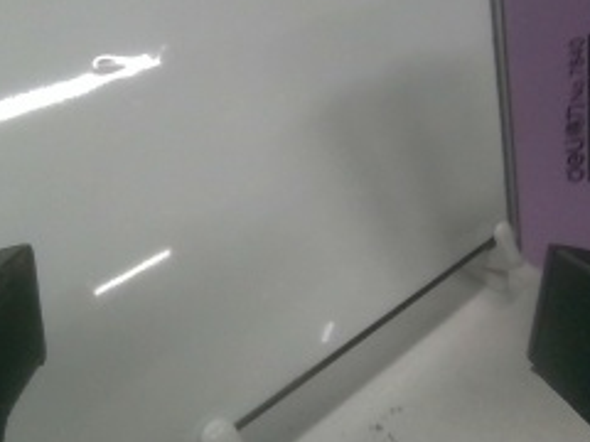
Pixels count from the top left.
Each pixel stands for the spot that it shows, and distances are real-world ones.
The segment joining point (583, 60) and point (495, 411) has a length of 13.8 centimetres.
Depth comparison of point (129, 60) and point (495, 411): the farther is point (495, 411).
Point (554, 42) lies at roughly 16.2 centimetres from the camera.
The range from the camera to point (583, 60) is 16.3 centimetres.
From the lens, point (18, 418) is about 13.7 centimetres away.
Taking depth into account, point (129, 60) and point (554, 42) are 12.7 centimetres apart.
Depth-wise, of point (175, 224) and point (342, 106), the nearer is point (175, 224).
